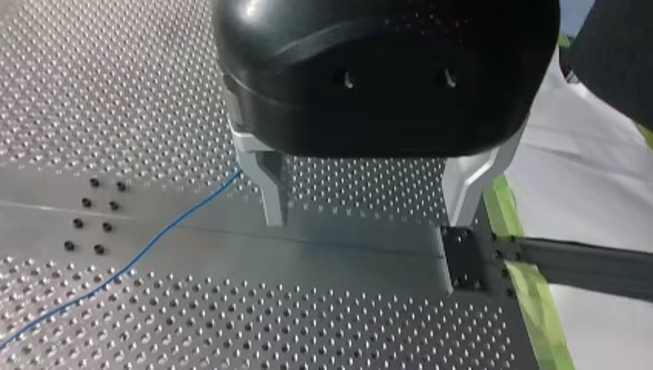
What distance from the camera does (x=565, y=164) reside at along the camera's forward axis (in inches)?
32.32

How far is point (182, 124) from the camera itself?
0.65m

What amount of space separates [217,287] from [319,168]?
232 mm

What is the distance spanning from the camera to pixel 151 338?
0.47 meters

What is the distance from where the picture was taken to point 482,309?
1.921 ft

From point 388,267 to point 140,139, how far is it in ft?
1.19

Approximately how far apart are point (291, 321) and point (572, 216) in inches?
19.26

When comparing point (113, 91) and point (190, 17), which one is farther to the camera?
point (190, 17)

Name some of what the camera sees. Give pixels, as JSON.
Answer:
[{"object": "thin blue cable", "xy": [156, 241]}]

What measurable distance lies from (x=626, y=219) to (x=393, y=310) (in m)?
0.47

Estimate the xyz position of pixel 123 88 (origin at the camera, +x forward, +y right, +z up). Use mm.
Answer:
(668, -296, 158)

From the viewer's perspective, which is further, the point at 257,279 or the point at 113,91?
the point at 113,91

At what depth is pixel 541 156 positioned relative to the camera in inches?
32.16

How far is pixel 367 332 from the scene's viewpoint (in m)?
0.53

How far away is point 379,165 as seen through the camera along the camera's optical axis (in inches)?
27.53

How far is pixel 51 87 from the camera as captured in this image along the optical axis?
2.087ft

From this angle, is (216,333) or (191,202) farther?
(191,202)

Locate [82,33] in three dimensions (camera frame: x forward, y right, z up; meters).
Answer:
(0.720, -0.383, 0.255)
